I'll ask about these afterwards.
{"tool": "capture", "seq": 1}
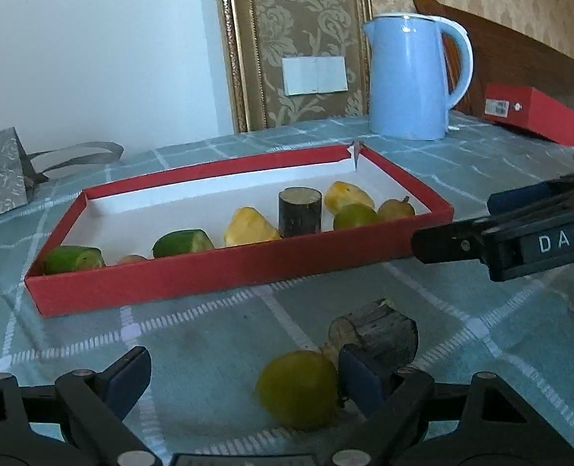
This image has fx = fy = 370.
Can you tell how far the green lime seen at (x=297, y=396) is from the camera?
134 millimeters.
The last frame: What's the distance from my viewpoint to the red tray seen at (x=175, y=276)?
225 millimeters.
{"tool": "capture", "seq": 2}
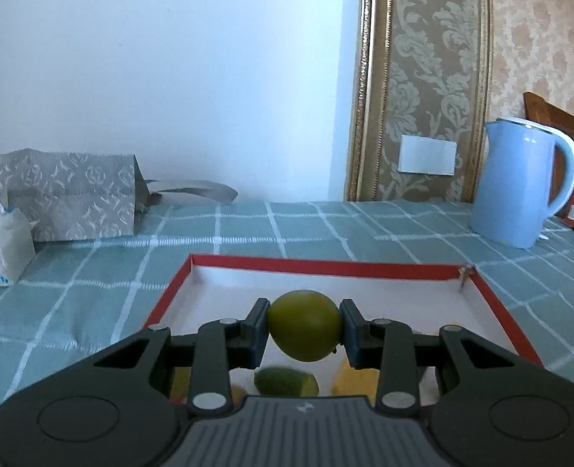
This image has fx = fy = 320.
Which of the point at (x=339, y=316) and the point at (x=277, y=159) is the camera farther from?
The point at (x=277, y=159).
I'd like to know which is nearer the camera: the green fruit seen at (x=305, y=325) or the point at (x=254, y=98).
The green fruit seen at (x=305, y=325).
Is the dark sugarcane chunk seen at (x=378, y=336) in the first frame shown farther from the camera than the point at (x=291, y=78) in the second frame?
No.
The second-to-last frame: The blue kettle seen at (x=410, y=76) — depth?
583 millimeters.
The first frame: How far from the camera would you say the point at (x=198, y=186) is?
390 millimeters.
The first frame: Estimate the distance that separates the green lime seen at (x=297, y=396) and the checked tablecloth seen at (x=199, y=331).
93 millimeters.
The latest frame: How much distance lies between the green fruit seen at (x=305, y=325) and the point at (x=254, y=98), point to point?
664 millimeters.
